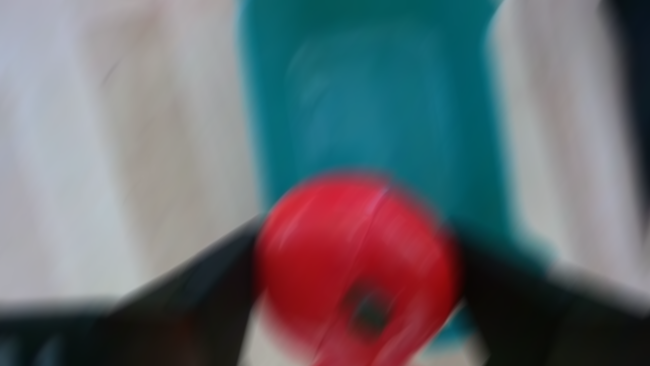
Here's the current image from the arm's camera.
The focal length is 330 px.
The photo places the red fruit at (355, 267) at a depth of 7.8 cm.
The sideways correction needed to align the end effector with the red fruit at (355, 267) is 0.4 cm to the left.
